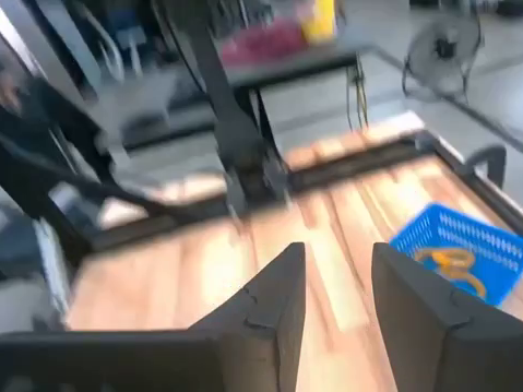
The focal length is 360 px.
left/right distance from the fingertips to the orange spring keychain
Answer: Right 19.8 cm.
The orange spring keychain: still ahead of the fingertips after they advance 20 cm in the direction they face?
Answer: Yes.
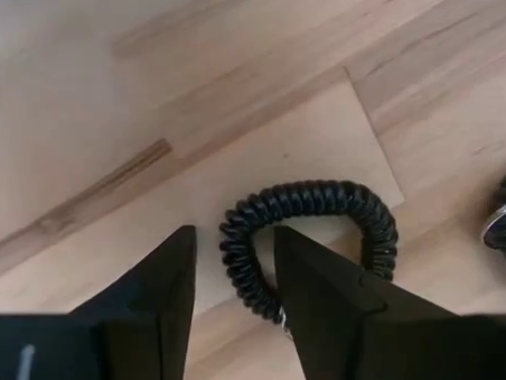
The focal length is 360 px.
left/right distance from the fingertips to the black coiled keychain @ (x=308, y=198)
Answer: Right 1.7 cm.
